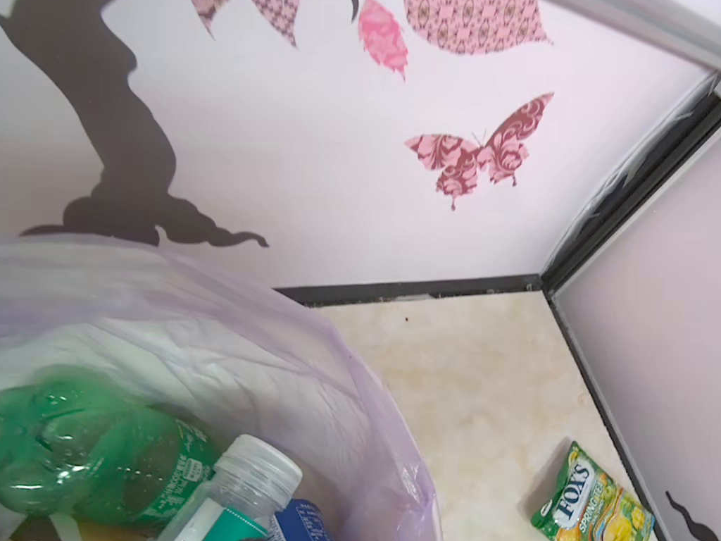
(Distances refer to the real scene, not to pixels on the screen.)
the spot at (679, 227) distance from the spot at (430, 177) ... 0.361 m
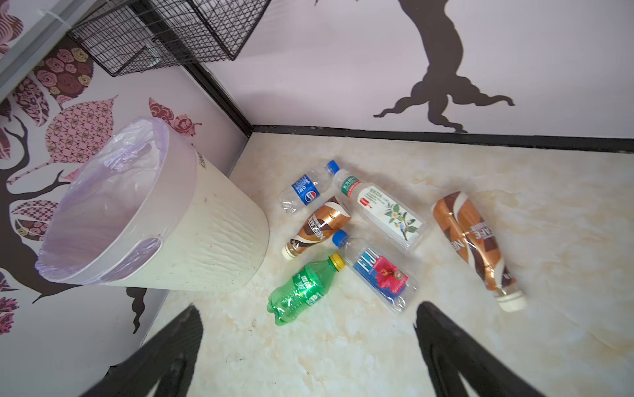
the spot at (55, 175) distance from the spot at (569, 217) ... 0.909 m
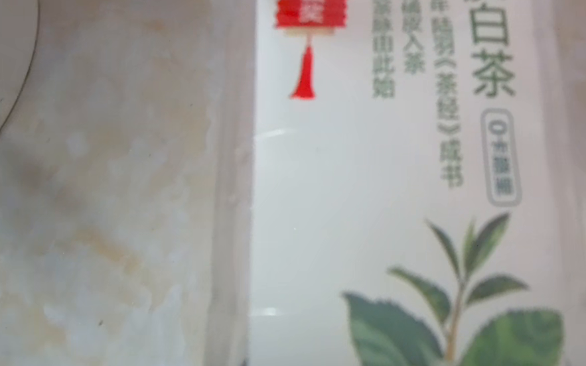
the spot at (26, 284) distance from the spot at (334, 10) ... 0.310 m
